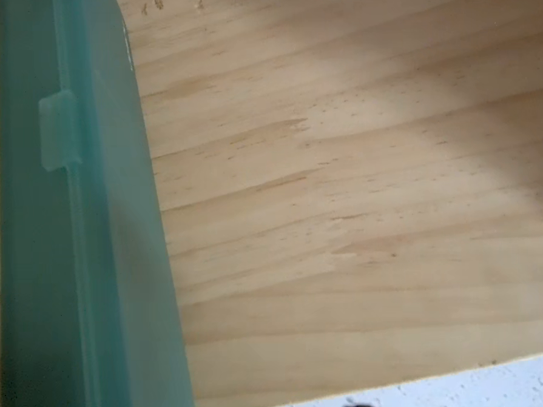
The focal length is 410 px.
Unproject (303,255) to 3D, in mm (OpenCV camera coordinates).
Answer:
(9, 17, 153)

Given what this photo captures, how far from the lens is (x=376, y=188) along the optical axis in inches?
6.35

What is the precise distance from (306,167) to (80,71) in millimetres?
92

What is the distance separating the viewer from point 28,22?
0.100 m

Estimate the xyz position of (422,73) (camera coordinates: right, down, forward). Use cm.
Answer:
(5.4, -4.7, 17.5)

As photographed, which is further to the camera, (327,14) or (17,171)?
(327,14)

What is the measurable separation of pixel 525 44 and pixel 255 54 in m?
0.095

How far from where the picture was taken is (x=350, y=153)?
16.5 cm

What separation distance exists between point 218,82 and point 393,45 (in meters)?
0.070

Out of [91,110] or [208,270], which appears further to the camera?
[208,270]

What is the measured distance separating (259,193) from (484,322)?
78mm

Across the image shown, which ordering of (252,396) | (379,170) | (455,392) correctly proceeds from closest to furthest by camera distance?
(252,396) → (379,170) → (455,392)

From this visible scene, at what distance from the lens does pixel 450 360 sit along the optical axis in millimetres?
142

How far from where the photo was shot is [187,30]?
18.4cm

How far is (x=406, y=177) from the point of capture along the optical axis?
0.531ft

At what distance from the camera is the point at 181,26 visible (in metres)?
0.184

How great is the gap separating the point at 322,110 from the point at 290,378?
0.309ft

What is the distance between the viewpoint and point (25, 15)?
0.101m

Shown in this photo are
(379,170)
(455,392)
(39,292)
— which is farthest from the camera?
(455,392)

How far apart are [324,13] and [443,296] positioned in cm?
11.4

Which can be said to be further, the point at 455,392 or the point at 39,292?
the point at 455,392

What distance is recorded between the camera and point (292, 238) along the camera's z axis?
15.5 centimetres

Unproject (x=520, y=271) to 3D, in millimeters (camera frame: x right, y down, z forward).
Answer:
(73, 19, 151)
